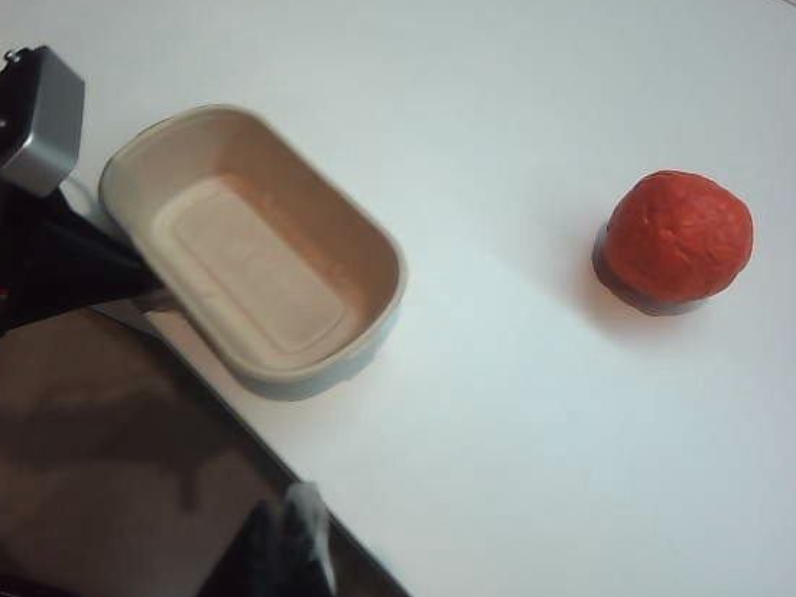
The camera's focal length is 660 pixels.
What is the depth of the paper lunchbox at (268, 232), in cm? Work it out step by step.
True size ≈ 11.4 cm
Edges: (180, 304), (330, 184)
Size in the image = √((330 − 180)² + (304 − 184)²) = 192 px
Distance from the camera = focal length × true size ÷ size in the image = 660 × 11.4 ÷ 192 = 39.2 cm
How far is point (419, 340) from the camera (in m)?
0.389
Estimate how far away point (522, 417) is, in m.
0.367
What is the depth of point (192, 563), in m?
1.016
